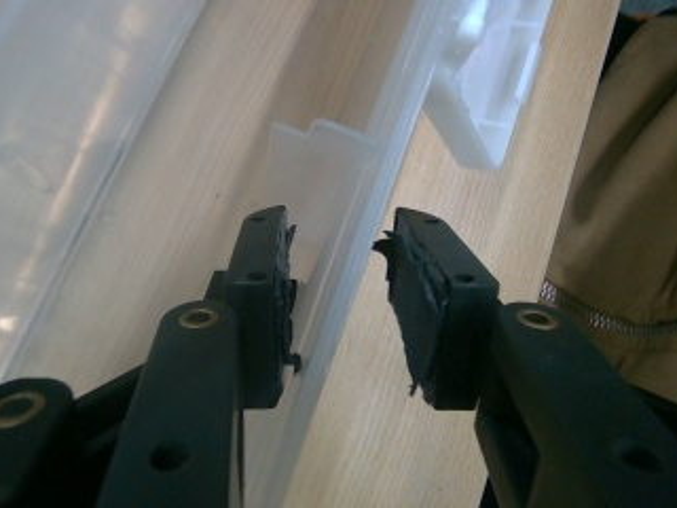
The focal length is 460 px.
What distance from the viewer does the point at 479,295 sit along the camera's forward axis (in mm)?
71

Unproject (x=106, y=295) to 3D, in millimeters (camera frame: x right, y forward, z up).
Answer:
(-85, 162, -15)

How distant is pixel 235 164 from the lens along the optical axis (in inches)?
6.96

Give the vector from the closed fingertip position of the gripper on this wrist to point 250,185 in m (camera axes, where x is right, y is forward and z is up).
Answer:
(-0.032, 0.069, 0.022)

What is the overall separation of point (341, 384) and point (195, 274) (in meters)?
0.069

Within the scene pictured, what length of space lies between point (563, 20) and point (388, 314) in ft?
0.512

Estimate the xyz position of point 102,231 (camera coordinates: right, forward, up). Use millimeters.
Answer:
(-88, 165, 8)

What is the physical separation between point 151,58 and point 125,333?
10.7 centimetres

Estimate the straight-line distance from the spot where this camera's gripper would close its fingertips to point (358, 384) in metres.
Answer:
0.088

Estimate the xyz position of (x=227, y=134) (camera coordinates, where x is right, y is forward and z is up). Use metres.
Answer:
(-0.044, 0.178, 0.047)

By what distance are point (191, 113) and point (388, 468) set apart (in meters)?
0.156

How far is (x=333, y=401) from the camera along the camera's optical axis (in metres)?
0.174

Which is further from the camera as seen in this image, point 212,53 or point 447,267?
point 212,53

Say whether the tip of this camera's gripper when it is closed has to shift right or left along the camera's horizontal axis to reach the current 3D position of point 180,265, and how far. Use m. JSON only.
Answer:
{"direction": "left", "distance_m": 0.057}

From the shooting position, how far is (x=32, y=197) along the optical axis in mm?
161

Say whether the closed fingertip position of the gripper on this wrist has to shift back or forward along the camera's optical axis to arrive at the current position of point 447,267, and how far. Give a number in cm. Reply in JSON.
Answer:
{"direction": "back", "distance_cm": 3.3}

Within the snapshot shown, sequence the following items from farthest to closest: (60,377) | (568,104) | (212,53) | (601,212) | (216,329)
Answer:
1. (601,212)
2. (568,104)
3. (212,53)
4. (60,377)
5. (216,329)

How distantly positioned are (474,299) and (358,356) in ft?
0.368

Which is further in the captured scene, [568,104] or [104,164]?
[568,104]

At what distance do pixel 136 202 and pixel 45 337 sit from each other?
5.8cm

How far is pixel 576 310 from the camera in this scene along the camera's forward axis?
0.761ft

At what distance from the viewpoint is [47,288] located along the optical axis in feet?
0.521

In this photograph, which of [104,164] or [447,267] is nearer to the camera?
[447,267]

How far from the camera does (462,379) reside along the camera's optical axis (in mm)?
76

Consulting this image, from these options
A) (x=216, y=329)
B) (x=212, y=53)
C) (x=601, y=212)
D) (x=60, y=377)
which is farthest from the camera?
(x=601, y=212)

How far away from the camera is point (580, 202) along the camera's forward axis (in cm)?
23.7

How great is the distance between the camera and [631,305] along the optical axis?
0.221 m
